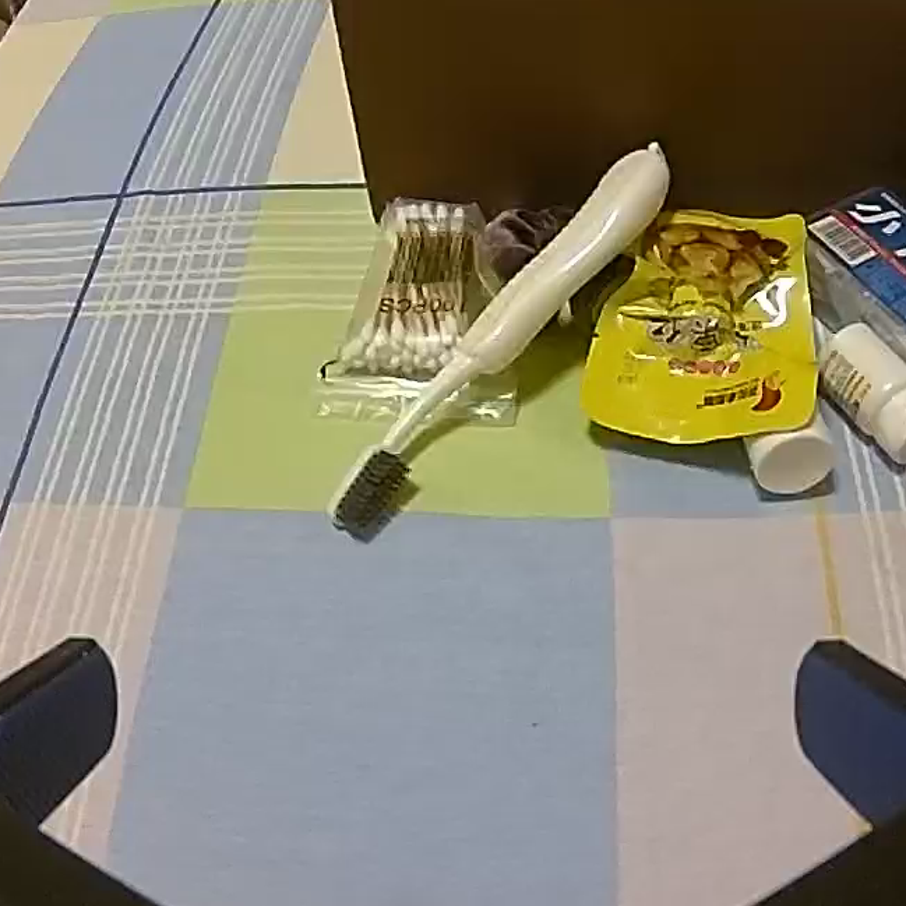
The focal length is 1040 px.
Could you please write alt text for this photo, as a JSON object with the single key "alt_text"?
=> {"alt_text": "A toothbrush, a clear packet of cotton swabs, a yellow pouch and other small items on a checked cloth, seen between two dark gripper jaws."}
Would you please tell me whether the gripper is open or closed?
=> The gripper is open, with its two jaws wide apart.
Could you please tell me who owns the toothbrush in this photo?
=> I'm sorry, but the photo doesn't show who owns the toothbrush.
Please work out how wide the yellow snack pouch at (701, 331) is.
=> About 3.0 inches.
